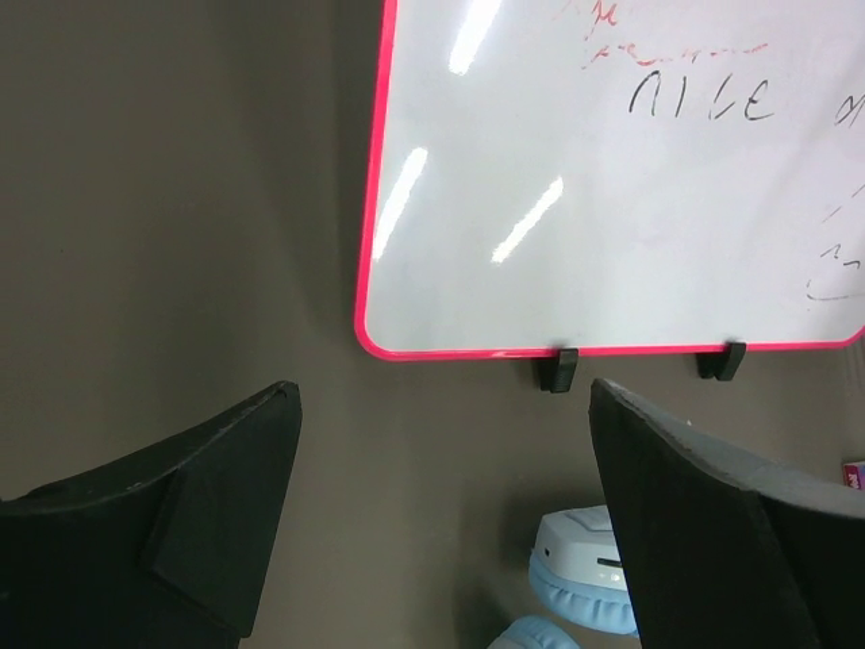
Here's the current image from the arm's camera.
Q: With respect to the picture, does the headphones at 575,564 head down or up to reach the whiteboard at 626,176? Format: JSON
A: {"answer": "up"}
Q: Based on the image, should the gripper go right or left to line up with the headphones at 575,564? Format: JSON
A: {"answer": "right"}
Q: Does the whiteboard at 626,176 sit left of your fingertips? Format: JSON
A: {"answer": false}
